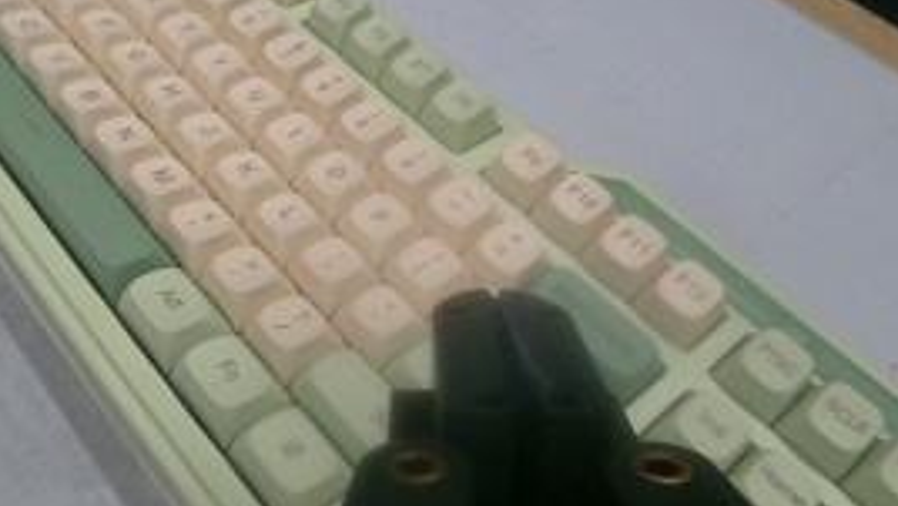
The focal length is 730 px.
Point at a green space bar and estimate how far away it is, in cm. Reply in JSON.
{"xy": [98, 226], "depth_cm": 17.5}
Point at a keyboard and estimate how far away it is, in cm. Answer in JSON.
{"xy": [239, 175], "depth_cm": 19.0}
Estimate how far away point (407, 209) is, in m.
0.191
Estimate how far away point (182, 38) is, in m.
0.219
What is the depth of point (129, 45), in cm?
21.4
